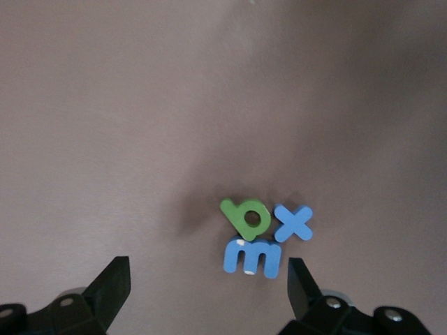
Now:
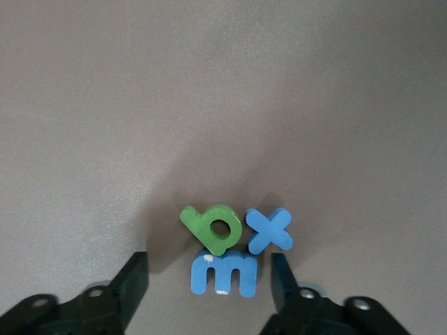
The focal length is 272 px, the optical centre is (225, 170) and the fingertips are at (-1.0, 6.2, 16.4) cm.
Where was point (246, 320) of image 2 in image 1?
[267, 299]
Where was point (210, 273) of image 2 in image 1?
[241, 255]
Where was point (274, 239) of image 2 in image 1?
[297, 230]
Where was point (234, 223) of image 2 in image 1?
[264, 214]
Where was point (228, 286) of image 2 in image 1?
[254, 268]
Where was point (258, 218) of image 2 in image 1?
[284, 212]
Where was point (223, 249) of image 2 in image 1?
[253, 235]
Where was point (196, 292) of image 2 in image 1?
[227, 270]
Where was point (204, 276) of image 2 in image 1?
[236, 258]
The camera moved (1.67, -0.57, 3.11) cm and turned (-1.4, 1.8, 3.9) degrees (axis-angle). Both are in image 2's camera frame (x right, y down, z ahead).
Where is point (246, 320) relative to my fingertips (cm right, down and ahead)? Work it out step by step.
Same point in image 1: (267, 299)
Lens distortion: small
With the camera's turn undone = (267, 299) rotated by (1.4, -1.8, -3.9) degrees = (266, 288)
Shift in y = 288 - 320 = -32 px
Pixels from centre = 288 - 170 = 118 px
Depth = (focal length × move down - pixels from centre × move ahead) / shift = (272 × (-0.57) - 118 × 3.11) / (-32) = (-155.04 - 366.98) / (-32) = -522.02 / (-32) = 16.3 cm
Right of the camera = (x - centre x) × depth / focal length = (246 - 225) × 16.3 / 272 = 1.3 cm
Down from the camera = (y - centre y) × depth / focal length = (320 - 170) × 16.3 / 272 = 9.0 cm
From the fingertips = (right, down, depth) - fingertips = (1.3, 9.0, 16.3) - (-1.0, 6.2, 16.4) = (2.3, 2.8, -0.1) cm
Would closing now pinch that exact spot? no
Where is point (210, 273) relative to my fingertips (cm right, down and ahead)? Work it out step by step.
Same point in image 1: (241, 255)
Lens distortion: small
With the camera's turn undone = (241, 255) rotated by (1.4, -1.8, -3.9) degrees = (238, 247)
Shift in x = 238 - 210 = 28 px
Pixels from centre = 238 - 225 = 13 px
Depth = (focal length × move right - pixels from centre × move ahead) / shift = (272 × 1.67 - 13 × 3.11) / 28 = (454.24 - 40.43) / 28 = 413.81 / 28 = 14.8 cm
Right of the camera = (x - centre x) × depth / focal length = (210 - 225) × 14.8 / 272 = -0.8 cm
Down from the camera = (y - centre y) × depth / focal length = (273 - 170) × 14.8 / 272 = 5.6 cm
From the fingertips = (right, down, depth) - fingertips = (-0.8, 5.6, 14.8) - (-1.0, 6.2, 16.4) = (0.2, -0.6, -1.6) cm
Would closing now pinch that exact spot? yes
